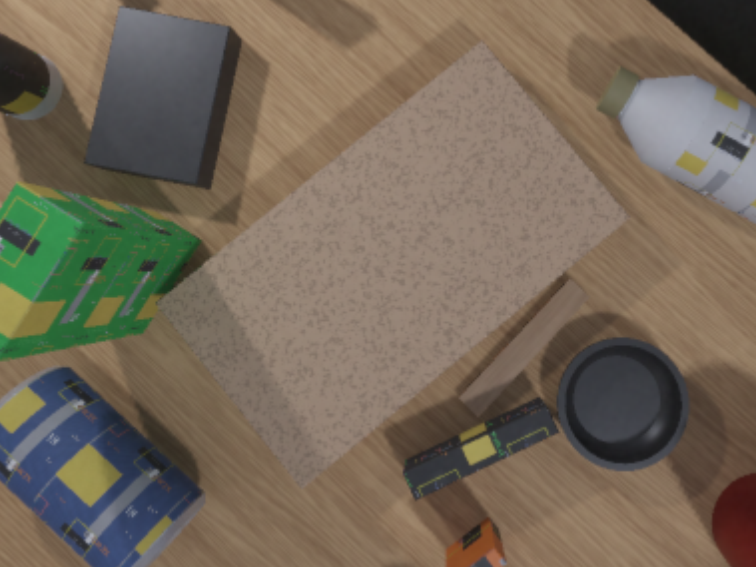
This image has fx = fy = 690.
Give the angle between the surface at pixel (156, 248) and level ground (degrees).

About 90°.

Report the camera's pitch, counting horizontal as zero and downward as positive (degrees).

About 85°.

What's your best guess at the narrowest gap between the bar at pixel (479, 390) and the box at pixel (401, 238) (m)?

About 0.008m.

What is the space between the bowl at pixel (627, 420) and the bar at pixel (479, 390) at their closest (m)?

About 0.018m.

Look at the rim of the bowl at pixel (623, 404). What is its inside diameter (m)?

About 0.072m.

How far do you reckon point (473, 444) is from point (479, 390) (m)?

About 0.037m.

